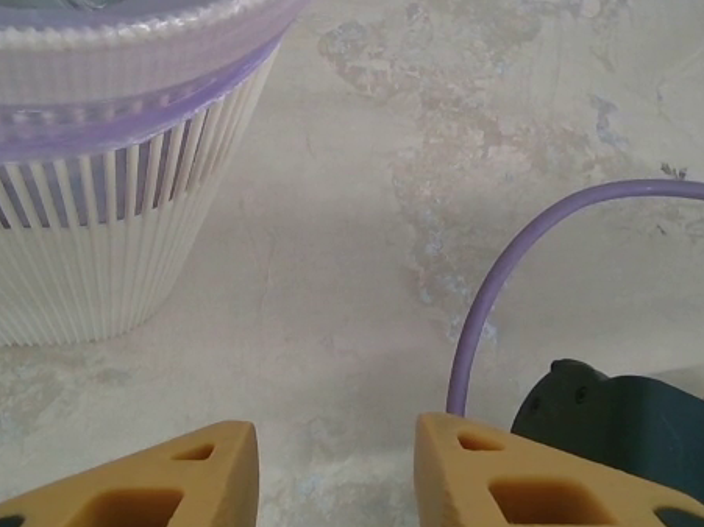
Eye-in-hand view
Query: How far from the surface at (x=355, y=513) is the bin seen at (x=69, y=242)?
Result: I get 10.2 inches.
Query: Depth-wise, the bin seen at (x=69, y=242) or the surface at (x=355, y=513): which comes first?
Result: The bin seen at (x=69, y=242), it seems.
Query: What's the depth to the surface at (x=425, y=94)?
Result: 20.6 inches, roughly.
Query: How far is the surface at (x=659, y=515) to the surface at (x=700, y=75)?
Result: I'd say 28.7 inches.
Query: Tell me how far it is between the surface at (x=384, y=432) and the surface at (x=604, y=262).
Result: roughly 9.8 inches
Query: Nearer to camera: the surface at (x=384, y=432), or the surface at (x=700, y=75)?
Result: The surface at (x=384, y=432), by the look of it.
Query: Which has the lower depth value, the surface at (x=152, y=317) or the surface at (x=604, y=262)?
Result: The surface at (x=152, y=317), I think.
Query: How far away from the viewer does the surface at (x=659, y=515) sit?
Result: It's roughly 2.5 inches from the lens.
